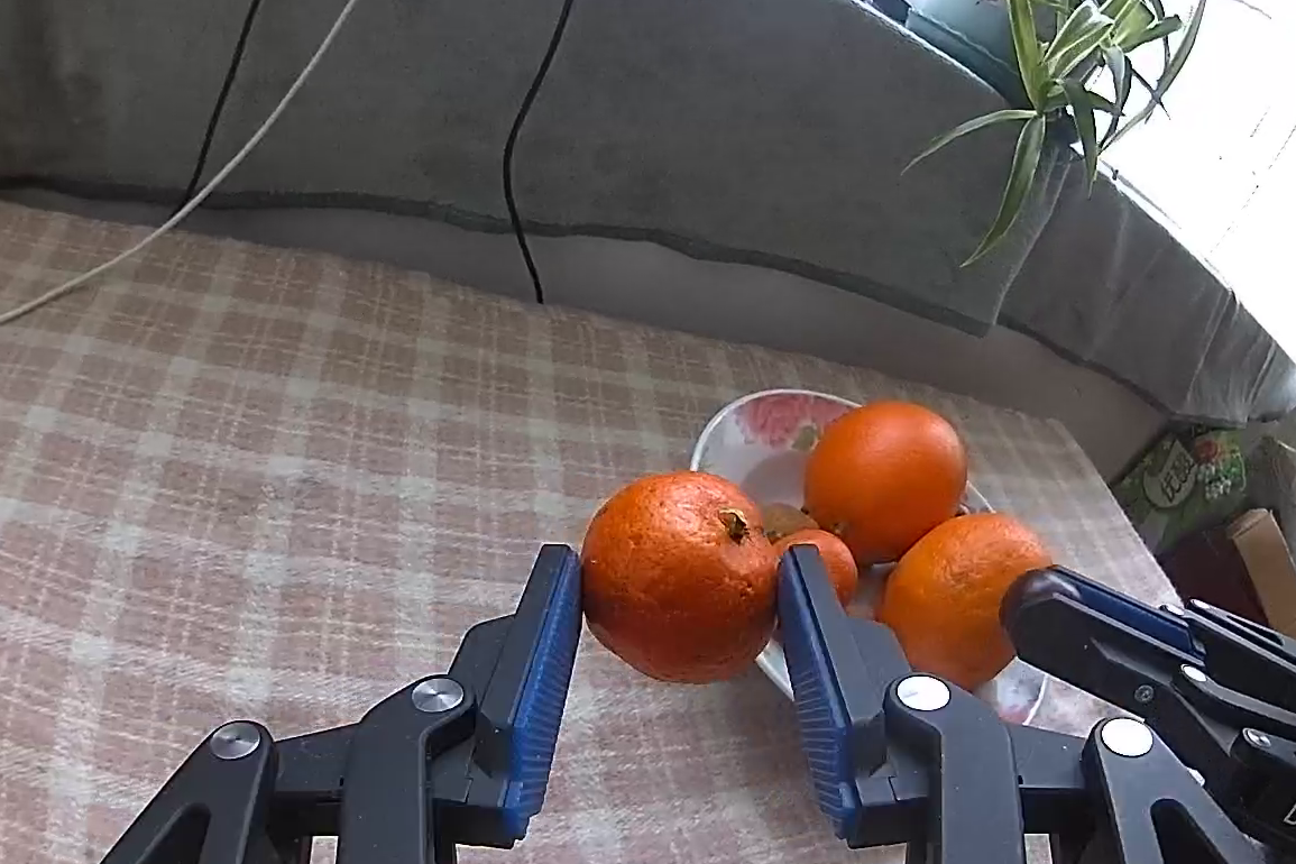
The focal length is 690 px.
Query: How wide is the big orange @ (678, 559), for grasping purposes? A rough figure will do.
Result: Approximately 0.03 m.
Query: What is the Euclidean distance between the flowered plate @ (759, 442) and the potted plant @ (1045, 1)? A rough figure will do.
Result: Approximately 0.22 m.
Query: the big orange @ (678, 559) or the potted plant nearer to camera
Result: The big orange.
